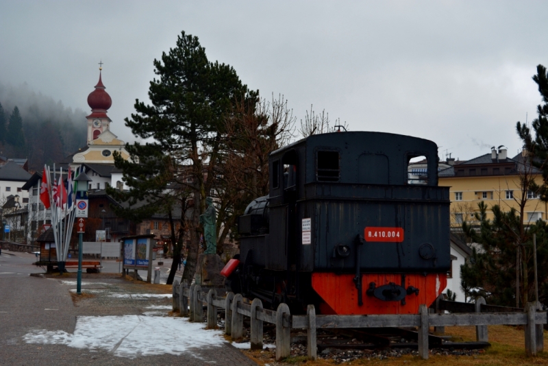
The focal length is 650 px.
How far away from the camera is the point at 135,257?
3362 centimetres

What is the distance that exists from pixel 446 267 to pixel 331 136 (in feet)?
9.62

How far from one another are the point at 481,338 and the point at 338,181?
11.6 feet

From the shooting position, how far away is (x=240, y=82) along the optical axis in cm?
3256

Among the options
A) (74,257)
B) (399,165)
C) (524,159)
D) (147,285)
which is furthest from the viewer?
(74,257)

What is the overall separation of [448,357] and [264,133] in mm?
16287

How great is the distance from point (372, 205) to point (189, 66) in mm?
23187

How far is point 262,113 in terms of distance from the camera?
25297 mm

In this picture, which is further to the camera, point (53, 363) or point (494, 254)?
point (494, 254)

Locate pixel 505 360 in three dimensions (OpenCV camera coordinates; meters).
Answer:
(3.33, 2.56, 9.36)

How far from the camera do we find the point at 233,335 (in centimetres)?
1148

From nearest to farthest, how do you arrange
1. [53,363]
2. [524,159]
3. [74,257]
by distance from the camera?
1. [53,363]
2. [524,159]
3. [74,257]

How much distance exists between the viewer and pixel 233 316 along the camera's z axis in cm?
1150

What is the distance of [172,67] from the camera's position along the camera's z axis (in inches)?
1283

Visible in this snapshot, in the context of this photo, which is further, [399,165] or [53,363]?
[399,165]

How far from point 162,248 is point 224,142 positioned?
45.9 metres

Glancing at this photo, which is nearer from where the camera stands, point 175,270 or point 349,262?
point 349,262

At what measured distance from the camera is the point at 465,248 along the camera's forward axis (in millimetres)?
43094

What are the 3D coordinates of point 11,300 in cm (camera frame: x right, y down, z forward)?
(-796, 357, 1973)

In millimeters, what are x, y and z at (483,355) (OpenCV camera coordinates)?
(3199, 2625, 9898)

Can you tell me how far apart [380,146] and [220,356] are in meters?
4.35

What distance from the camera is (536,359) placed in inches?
372

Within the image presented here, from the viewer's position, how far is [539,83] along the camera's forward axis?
17891 millimetres
